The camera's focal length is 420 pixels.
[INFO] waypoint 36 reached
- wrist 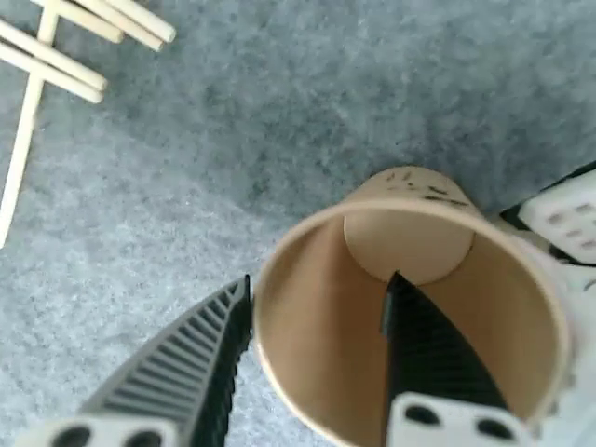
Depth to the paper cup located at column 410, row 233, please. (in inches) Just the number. 7.0
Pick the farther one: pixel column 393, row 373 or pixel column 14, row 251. pixel column 14, row 251
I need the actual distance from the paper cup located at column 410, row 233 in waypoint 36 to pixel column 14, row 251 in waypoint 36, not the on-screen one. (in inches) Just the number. 7.6
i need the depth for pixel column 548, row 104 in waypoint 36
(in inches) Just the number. 6.1
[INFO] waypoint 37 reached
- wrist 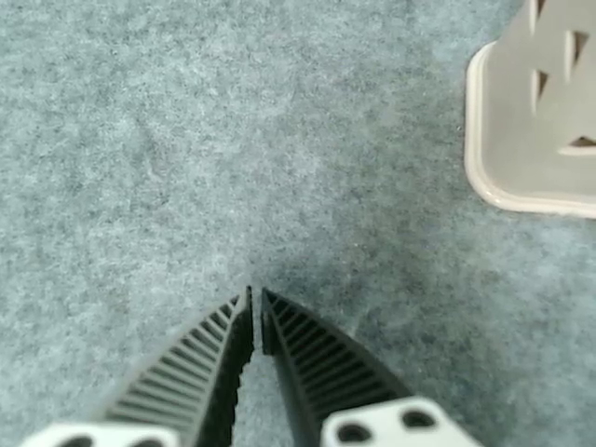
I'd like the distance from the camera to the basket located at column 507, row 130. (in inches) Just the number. 5.2
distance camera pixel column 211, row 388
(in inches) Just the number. 3.4
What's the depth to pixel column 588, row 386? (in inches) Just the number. 5.2
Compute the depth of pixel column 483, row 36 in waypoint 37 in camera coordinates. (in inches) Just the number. 6.3
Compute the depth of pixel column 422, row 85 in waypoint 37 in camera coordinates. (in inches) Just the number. 6.1
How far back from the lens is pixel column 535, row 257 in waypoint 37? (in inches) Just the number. 5.5
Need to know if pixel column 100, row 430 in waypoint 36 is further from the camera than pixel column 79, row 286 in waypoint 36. No
